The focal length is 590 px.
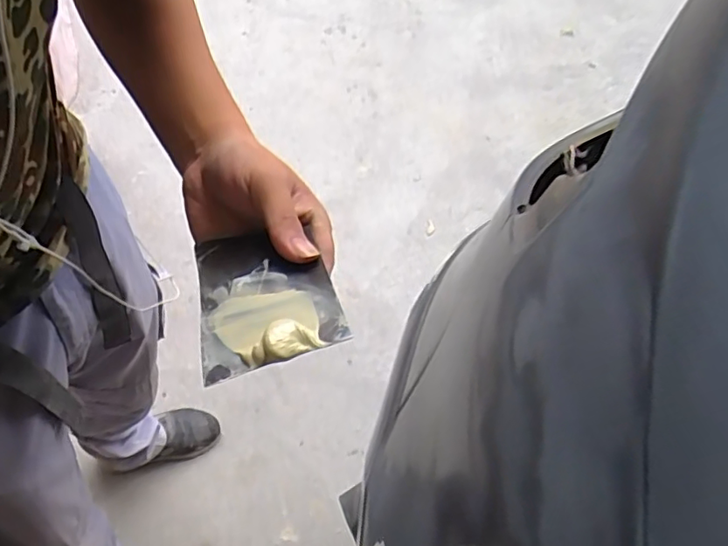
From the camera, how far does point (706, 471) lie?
0.231 meters

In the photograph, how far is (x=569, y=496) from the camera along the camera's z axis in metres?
0.274

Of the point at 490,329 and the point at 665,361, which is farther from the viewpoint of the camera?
the point at 490,329

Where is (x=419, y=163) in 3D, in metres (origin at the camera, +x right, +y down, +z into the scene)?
(0.137, -0.293, 1.661)

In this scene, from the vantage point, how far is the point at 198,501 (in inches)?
45.29

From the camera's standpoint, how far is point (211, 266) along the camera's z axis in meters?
0.348

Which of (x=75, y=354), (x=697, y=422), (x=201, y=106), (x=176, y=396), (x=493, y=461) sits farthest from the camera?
(x=176, y=396)

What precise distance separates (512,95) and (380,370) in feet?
3.076

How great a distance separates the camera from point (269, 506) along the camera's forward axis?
1174 mm

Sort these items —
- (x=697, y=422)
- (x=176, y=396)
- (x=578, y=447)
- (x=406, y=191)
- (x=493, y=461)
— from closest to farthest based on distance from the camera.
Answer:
(x=697, y=422) < (x=578, y=447) < (x=493, y=461) < (x=176, y=396) < (x=406, y=191)

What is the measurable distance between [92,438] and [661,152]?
940 mm

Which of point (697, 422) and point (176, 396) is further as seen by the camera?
point (176, 396)

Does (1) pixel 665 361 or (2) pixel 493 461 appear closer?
(1) pixel 665 361

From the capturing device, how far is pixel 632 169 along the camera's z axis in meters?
0.329

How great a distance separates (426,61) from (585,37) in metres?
0.502

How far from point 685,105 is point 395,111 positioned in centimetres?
151.0

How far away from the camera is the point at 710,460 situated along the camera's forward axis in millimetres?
233

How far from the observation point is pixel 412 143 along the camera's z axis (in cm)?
171.7

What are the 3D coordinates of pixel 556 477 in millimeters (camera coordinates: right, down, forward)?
(86, 95, 286)

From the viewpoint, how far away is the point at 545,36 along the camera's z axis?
198.5 cm

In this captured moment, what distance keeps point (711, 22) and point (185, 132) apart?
303 millimetres

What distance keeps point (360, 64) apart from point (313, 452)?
119.0cm

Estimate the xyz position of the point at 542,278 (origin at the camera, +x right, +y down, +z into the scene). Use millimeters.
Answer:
(99, 4, 361)
